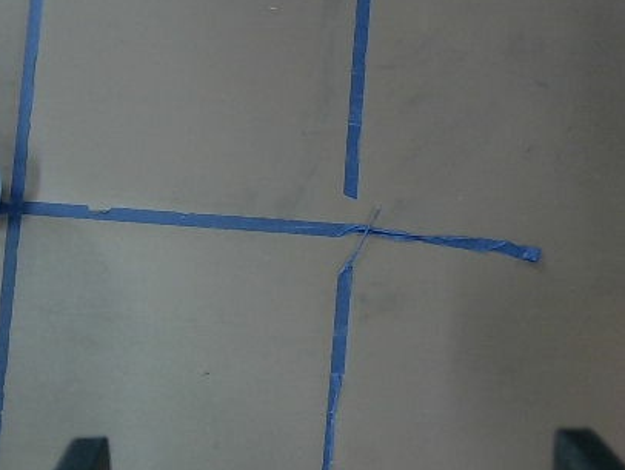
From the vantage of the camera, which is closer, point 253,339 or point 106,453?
point 106,453

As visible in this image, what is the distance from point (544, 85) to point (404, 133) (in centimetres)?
10.5

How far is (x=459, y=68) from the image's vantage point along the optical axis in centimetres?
51.3

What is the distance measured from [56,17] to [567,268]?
0.412 meters

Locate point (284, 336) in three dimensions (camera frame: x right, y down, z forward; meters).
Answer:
(-0.021, 0.072, 0.516)

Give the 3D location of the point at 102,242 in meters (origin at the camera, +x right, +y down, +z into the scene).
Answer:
(-0.153, 0.006, 0.516)

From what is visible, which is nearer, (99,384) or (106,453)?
(106,453)

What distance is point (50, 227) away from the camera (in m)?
0.516

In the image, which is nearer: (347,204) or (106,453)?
(106,453)

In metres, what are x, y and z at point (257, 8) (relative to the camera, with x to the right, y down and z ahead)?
(-0.040, -0.166, 0.513)

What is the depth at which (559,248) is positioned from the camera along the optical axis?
1.687 ft

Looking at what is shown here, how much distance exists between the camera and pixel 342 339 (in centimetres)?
51.6

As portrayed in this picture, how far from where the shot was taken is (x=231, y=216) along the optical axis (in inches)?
20.29

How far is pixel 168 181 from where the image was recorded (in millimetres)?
515

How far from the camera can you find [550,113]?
1.683 feet

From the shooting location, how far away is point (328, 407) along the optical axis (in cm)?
51.7

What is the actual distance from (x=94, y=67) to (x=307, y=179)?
0.178 m

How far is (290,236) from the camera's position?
51.5 cm

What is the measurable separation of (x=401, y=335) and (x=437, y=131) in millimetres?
147

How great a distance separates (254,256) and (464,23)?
0.738 feet

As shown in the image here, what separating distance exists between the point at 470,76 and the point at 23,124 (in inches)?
12.92
